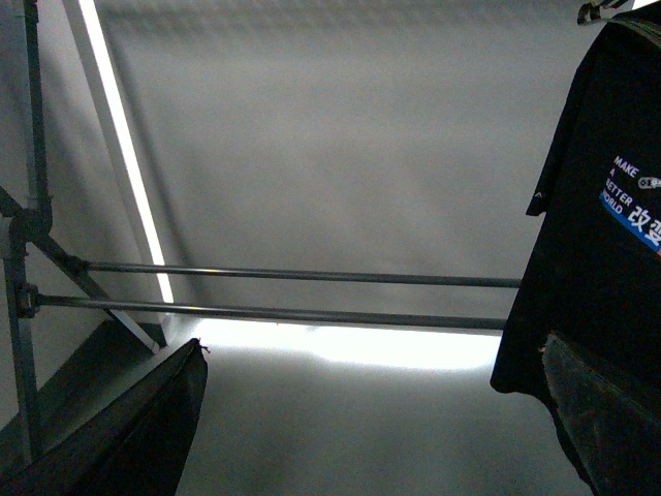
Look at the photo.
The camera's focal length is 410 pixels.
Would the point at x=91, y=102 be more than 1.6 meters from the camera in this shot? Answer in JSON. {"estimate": false}
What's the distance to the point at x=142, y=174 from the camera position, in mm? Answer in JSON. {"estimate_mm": 1321}
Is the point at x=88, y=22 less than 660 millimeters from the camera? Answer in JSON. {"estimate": false}
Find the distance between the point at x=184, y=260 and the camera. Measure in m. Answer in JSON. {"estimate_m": 1.484}
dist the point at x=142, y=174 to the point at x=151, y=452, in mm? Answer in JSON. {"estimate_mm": 1405}
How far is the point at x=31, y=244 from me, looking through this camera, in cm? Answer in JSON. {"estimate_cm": 106.5}
